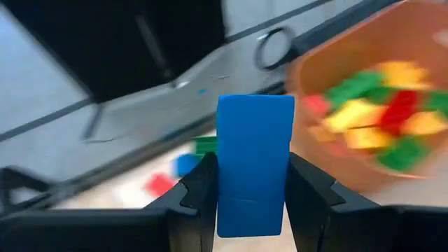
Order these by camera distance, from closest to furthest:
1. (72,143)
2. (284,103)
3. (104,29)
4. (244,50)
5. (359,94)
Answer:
(284,103), (359,94), (104,29), (72,143), (244,50)

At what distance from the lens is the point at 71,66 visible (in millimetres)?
1234

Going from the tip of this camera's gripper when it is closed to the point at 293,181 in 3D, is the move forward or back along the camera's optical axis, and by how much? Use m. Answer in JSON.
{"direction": "back", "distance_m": 0.026}

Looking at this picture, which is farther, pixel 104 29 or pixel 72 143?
pixel 72 143

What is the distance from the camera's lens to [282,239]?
295 millimetres

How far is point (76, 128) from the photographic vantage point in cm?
145.7

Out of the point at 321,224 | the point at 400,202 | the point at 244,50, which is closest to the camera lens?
the point at 321,224

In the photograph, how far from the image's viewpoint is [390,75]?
0.369 m

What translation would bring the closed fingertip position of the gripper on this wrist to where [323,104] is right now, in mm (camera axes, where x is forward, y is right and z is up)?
(211, 129, 54)

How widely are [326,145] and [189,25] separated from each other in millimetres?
1320

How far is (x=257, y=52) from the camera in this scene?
163.3 cm

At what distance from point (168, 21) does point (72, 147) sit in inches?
37.88

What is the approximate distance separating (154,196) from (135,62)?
120.7 cm

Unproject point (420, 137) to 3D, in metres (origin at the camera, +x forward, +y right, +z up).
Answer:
(0.312, 0.271, -0.013)

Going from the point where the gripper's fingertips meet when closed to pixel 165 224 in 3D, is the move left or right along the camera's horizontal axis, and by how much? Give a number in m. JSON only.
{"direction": "left", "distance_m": 0.020}

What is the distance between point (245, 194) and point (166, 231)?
62 mm

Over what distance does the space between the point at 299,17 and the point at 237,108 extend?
2.009m

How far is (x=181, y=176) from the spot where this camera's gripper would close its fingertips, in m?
0.252

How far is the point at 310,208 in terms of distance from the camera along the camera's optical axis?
7.1cm

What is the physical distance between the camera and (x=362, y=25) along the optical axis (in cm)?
31.5

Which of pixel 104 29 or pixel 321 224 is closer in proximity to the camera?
pixel 321 224

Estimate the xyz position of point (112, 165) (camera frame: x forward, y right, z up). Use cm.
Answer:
(35.3, -17.8, -5.7)

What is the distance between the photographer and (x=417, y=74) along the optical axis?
0.369 metres

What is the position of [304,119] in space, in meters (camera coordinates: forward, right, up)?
(0.279, 0.096, 0.011)

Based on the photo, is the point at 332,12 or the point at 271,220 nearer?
the point at 271,220

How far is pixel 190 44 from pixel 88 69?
619mm

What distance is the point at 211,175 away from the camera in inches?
3.17
